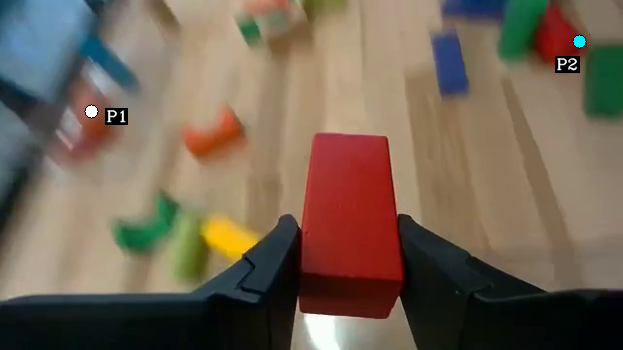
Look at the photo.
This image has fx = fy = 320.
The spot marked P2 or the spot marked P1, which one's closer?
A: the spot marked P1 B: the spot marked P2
B

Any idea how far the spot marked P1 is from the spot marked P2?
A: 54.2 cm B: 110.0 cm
A

